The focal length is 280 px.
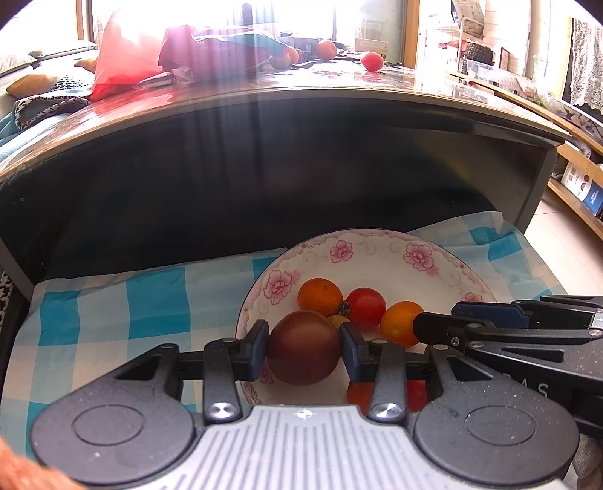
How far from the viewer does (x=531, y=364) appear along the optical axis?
7.1cm

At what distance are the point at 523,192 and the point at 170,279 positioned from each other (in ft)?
1.320

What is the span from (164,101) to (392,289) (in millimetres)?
211

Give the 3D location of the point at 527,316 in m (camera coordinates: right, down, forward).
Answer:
(0.127, 0.031, 0.120)

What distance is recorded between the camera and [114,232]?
18.7cm

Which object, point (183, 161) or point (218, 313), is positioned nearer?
point (183, 161)

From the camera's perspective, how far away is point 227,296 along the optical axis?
21.1cm

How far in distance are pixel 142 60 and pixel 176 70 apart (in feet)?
0.942

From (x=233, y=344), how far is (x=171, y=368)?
0.032 m

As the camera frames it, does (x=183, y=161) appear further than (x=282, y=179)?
No

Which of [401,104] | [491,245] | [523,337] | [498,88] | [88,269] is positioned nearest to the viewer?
[523,337]

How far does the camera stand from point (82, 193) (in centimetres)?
15.3

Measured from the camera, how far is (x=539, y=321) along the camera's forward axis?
120mm

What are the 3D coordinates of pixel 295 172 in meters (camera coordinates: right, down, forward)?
(-0.006, -0.063, 0.189)

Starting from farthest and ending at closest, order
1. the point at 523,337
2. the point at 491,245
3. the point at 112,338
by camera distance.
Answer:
the point at 491,245, the point at 112,338, the point at 523,337

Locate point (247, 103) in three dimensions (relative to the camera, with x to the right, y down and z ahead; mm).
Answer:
(-32, -91, 141)

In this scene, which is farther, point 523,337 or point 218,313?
point 218,313

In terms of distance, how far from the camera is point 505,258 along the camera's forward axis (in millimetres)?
233

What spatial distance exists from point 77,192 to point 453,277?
0.294 metres

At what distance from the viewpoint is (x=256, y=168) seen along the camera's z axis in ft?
0.590

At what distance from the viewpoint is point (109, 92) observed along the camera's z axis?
1.137 feet

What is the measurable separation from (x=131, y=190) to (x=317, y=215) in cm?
14.5

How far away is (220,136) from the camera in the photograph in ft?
0.506
